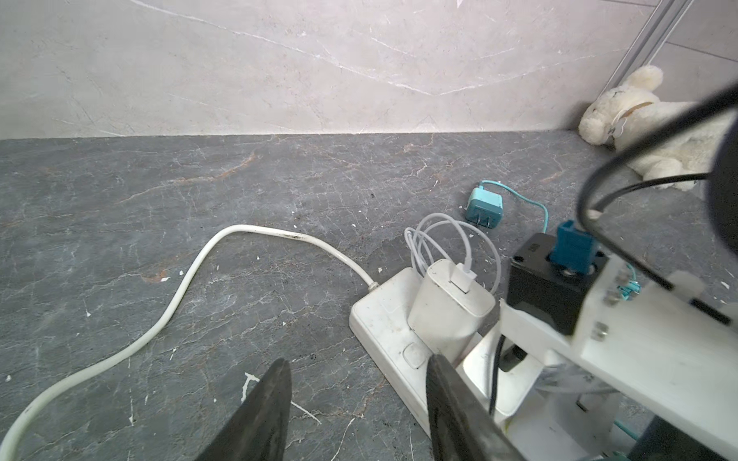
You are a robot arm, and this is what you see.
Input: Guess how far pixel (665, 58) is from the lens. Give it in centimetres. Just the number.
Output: 56.7
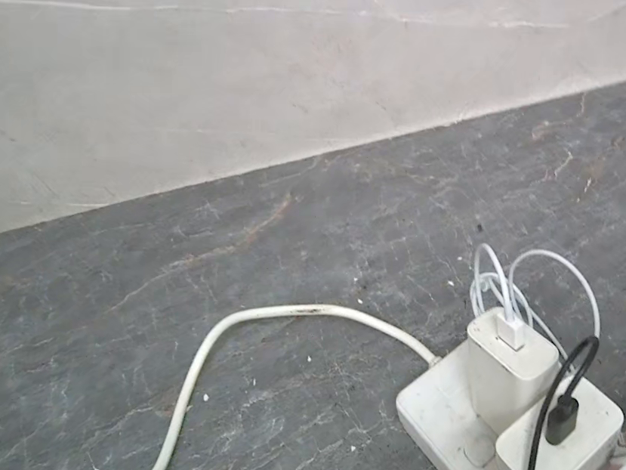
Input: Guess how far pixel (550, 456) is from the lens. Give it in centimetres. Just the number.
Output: 18.4
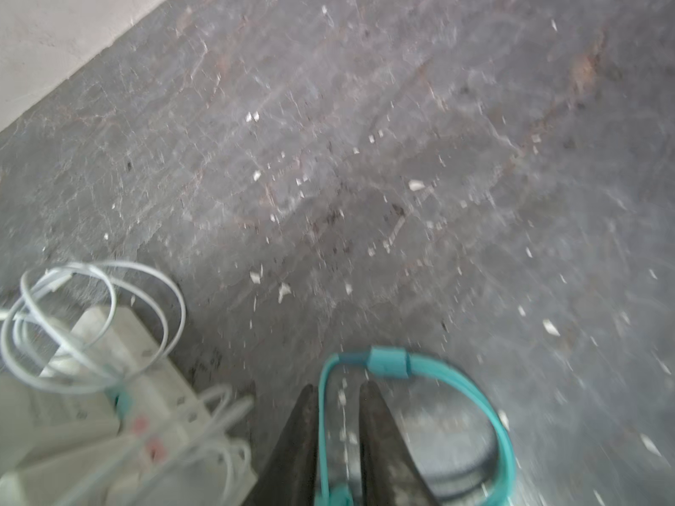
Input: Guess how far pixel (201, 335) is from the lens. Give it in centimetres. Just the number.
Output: 20.8
